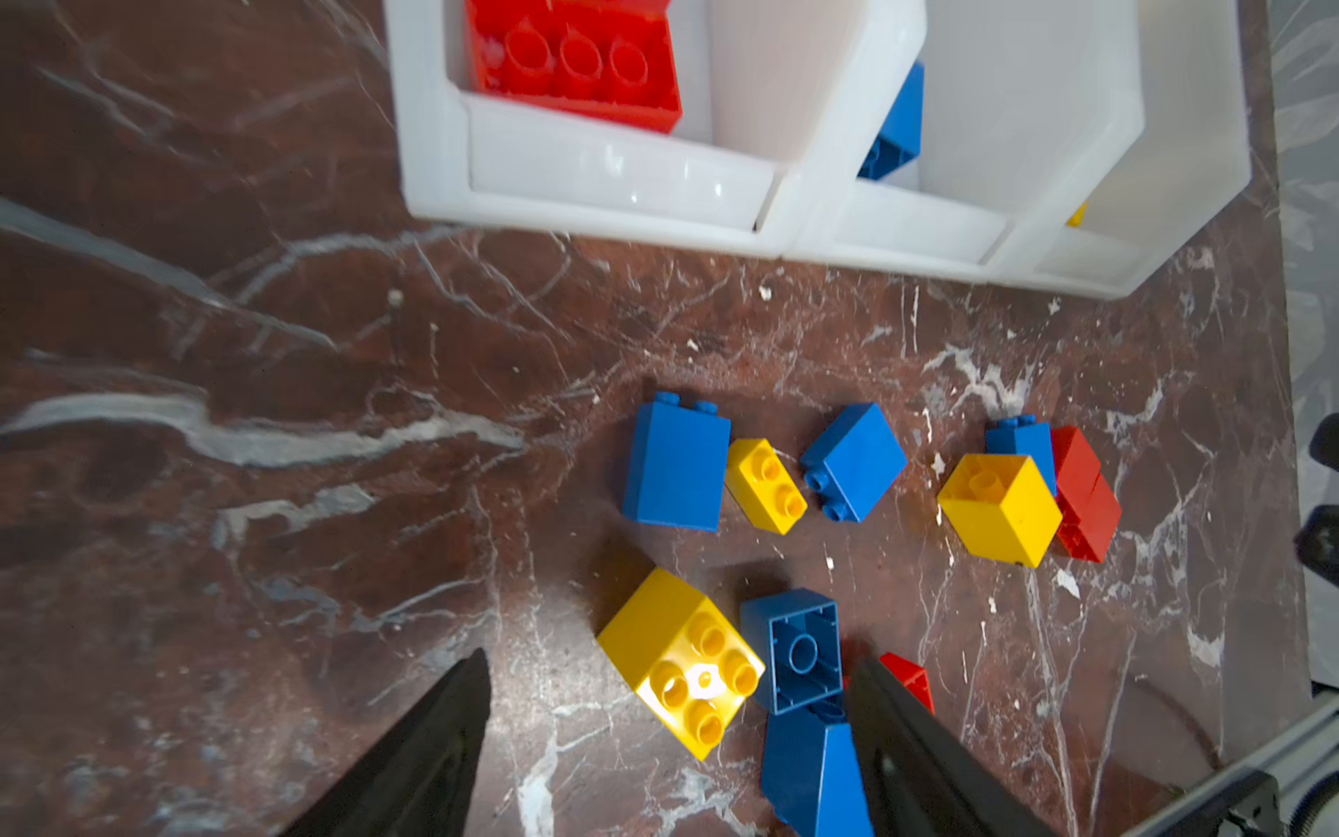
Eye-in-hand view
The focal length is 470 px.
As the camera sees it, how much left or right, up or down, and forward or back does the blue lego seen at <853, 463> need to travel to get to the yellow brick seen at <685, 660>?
left: 7.2 cm; down: 4.7 cm; back: 6.0 cm
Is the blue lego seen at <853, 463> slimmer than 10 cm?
yes
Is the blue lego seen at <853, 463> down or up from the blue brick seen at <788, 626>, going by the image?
up
